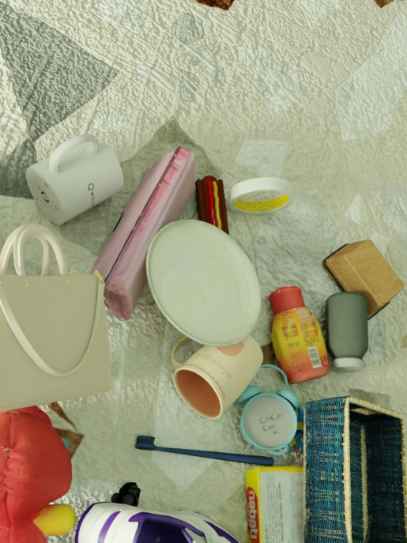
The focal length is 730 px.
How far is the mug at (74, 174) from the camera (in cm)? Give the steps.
Endpoints: (34, 200), (115, 154)
Real span: about 12.0 cm
Span in the image = sqrt((115 - 34)^2 + (200 - 154)^2) = 93 px
Distance = focal length * real span / span in the image = 730 * 12.0 / 93 = 94.2 cm
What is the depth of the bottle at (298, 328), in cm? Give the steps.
Endpoints: (283, 286), (307, 380)
Real span: about 13.7 cm
Span in the image = sqrt((307 - 283)^2 + (380 - 286)^2) = 97 px
Distance = focal length * real span / span in the image = 730 * 13.7 / 97 = 103.1 cm
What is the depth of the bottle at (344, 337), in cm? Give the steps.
Endpoints: (346, 292), (348, 372)
Real span: about 11.5 cm
Span in the image = sqrt((348 - 346)^2 + (372 - 292)^2) = 80 px
Distance = focal length * real span / span in the image = 730 * 11.5 / 80 = 104.9 cm
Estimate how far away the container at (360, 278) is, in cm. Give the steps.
Endpoints: (342, 246), (387, 305)
Real span: about 11.0 cm
Span in the image = sqrt((387 - 342)^2 + (305 - 246)^2) = 74 px
Distance = focal length * real span / span in the image = 730 * 11.0 / 74 = 108.5 cm
